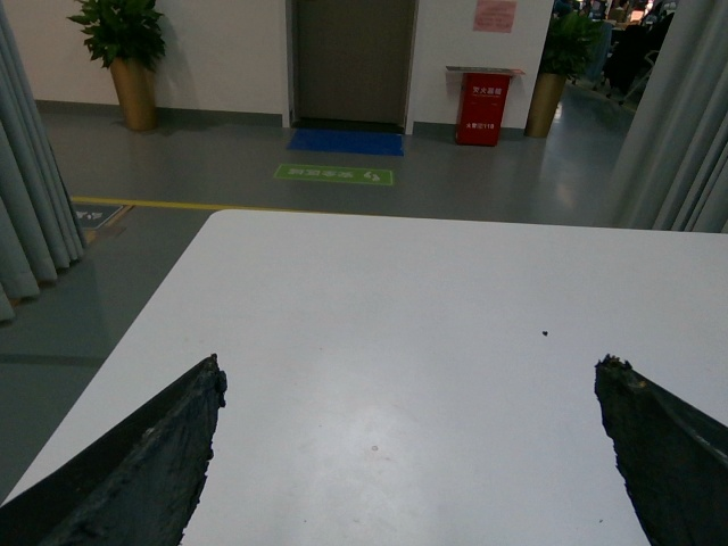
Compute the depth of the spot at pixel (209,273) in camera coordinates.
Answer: 565 mm
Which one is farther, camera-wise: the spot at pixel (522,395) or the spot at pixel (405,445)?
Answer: The spot at pixel (522,395)
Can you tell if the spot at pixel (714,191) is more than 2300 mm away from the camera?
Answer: No
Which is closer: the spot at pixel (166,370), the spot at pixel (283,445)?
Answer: The spot at pixel (283,445)
